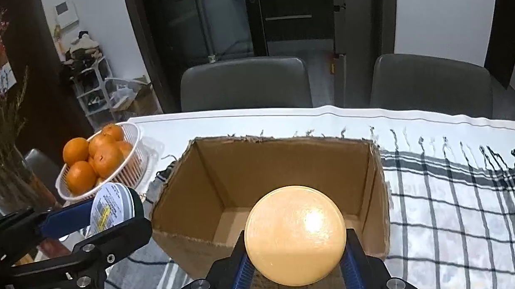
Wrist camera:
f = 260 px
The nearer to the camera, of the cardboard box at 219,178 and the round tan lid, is the round tan lid.
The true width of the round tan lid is 4.1 centimeters.
